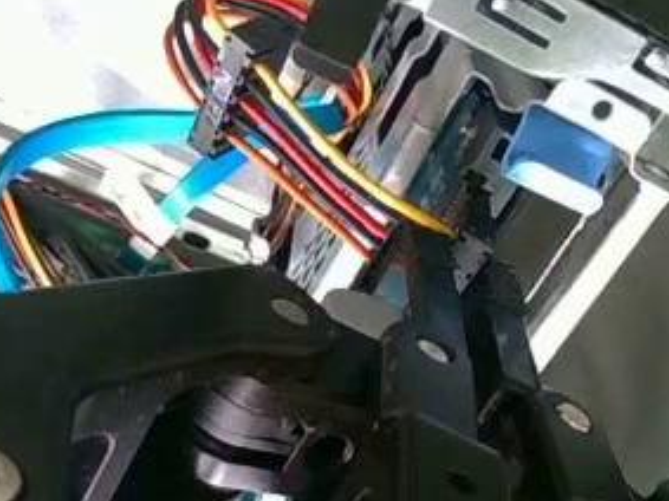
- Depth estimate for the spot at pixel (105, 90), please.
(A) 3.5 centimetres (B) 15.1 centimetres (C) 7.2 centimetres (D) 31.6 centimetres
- (D) 31.6 centimetres
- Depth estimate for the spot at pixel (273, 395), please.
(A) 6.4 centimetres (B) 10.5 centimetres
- (B) 10.5 centimetres
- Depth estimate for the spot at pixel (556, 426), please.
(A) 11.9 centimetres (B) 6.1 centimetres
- (A) 11.9 centimetres
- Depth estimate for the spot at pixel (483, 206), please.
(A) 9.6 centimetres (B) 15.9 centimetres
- (B) 15.9 centimetres
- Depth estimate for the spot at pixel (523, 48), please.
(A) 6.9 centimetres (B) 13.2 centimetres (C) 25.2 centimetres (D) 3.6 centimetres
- (B) 13.2 centimetres
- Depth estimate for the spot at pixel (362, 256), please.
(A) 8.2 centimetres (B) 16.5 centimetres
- (B) 16.5 centimetres
